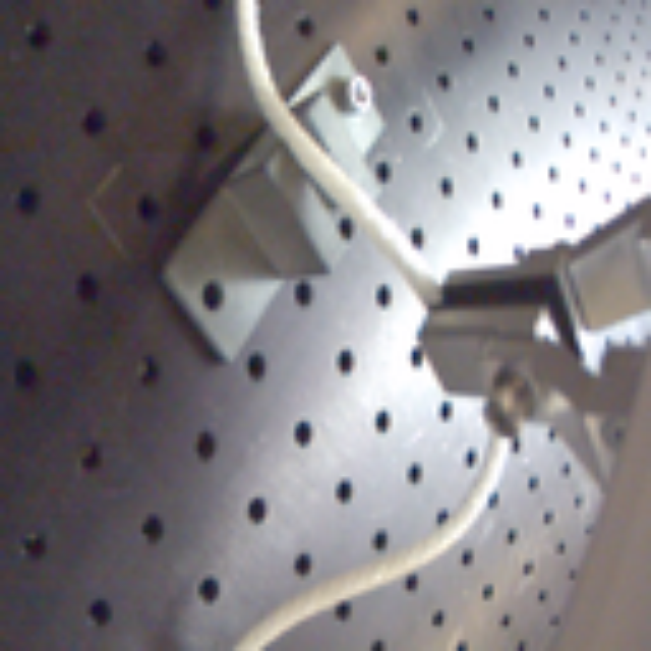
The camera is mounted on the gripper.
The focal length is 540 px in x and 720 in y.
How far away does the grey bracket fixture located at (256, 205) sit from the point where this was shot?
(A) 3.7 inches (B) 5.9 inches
(B) 5.9 inches
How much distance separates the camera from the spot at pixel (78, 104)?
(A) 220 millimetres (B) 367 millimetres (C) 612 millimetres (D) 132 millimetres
(D) 132 millimetres
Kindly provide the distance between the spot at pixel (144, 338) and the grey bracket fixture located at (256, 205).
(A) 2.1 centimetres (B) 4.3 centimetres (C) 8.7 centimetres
(B) 4.3 centimetres
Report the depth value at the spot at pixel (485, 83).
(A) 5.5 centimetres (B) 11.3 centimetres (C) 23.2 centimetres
(C) 23.2 centimetres
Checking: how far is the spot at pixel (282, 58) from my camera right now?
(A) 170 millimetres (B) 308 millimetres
(A) 170 millimetres
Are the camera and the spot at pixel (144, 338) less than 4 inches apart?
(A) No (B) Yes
(A) No
